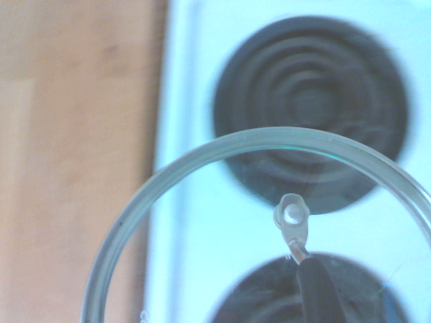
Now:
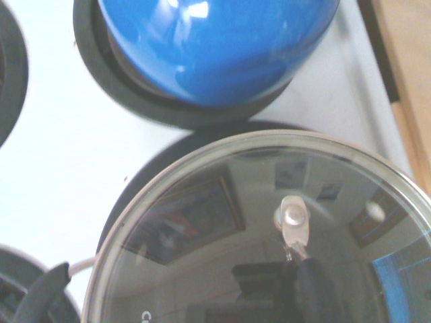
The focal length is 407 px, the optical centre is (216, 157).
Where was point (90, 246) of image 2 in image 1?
out of view
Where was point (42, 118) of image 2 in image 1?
[417, 164]
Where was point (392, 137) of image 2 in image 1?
out of view
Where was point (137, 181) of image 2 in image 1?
out of view
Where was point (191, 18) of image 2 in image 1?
out of view
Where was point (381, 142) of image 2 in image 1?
out of view
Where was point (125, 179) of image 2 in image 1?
out of view
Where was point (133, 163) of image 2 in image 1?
out of view
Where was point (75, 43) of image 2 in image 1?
out of view
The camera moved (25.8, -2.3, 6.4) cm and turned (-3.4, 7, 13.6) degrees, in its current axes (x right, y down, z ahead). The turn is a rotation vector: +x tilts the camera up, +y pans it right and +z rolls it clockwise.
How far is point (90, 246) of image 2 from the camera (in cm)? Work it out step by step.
Same point in image 1: out of view, so can't triangulate
Depth ≈ 30.5 cm
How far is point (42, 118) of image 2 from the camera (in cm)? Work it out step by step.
Same point in image 1: (417, 164)
Lens distortion: small
With the camera's turn undone = (417, 164) rotated by (3.4, -7, -13.6) degrees = (353, 101)
Shift in x = 353 − 42 = 311 px
Pixels from centre = 353 − 216 = 137 px
Depth = (focal length × move right − pixels from centre × move ahead) ÷ shift = (407 × 25.8 − 137 × 6.4) ÷ 311 = (10500.6 − 876.8) ÷ 311 = 9623.8 ÷ 311 = 30.9 cm
